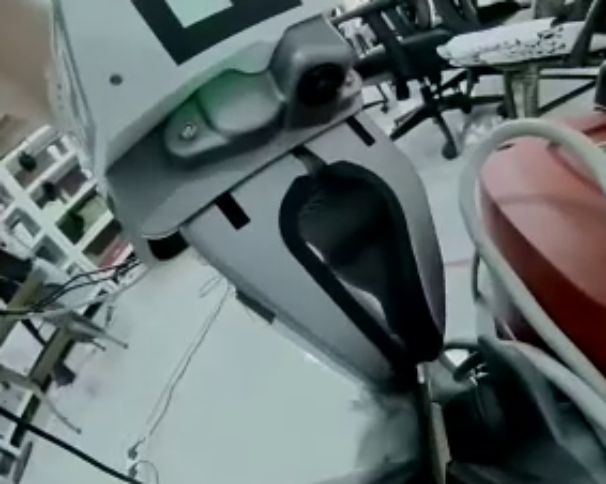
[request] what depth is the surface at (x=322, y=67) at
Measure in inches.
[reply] Somewhere near 4.7 in.
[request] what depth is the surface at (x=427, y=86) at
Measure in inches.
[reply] Somewhere near 47.3 in.
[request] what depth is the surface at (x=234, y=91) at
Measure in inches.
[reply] Somewhere near 4.8 in.
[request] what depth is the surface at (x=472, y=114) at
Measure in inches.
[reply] Somewhere near 50.4 in.
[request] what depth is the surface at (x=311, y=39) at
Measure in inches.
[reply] Somewhere near 4.7 in.
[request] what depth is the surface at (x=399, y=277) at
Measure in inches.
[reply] Somewhere near 5.5 in.
